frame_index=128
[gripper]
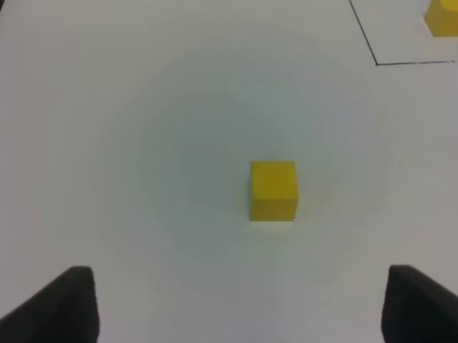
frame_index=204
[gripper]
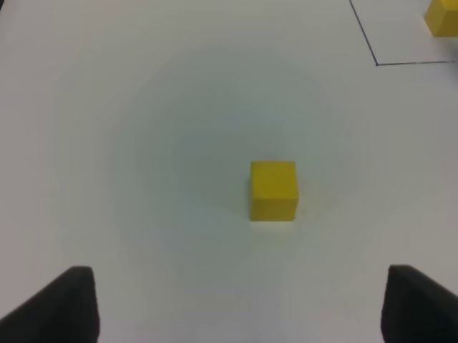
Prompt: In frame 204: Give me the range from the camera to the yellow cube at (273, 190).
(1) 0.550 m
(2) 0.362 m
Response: 2

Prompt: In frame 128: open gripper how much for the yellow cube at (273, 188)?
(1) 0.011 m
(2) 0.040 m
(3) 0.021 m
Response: 2

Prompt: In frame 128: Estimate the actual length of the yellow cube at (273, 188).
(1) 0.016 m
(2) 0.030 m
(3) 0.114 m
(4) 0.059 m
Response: 4

